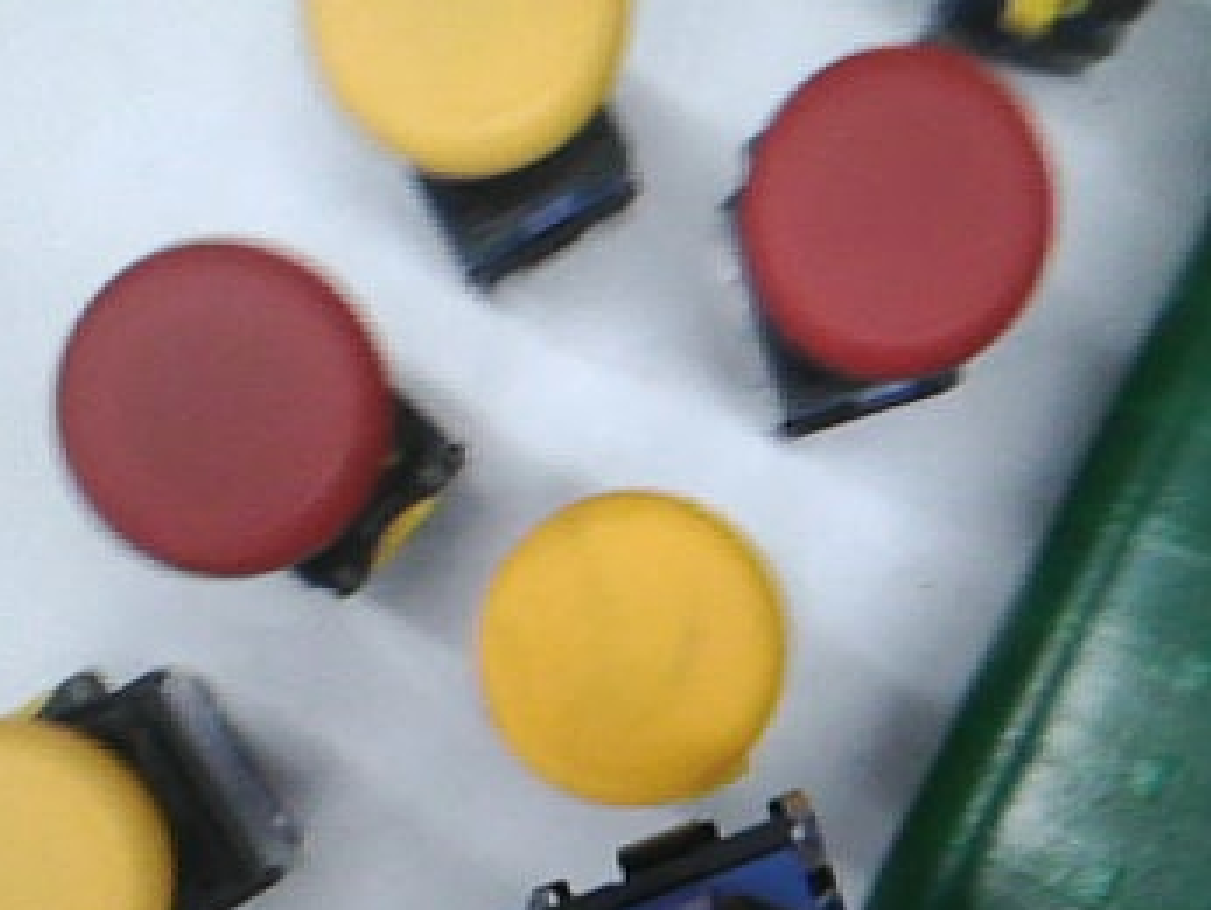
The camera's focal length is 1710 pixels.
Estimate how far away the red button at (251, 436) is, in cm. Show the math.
Physical size ≈ 3.8 cm
Opposite edges: (105, 290), (342, 528)
Apparent size = √((342 − 105)² + (528 − 290)²) = 336 px
Depth = focal length × physical size ÷ apparent size = 1710 × 3.8 ÷ 336 = 19.3 cm
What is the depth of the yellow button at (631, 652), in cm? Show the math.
Physical size ≈ 3.8 cm
Opposite edges: (631, 495), (631, 803)
Apparent size = 803 − 495 = 308 px
Depth = focal length × physical size ÷ apparent size = 1710 × 3.8 ÷ 308 = 21.1 cm
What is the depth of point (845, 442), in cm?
28.1
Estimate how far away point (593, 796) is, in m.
0.211
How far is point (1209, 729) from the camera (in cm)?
21.8
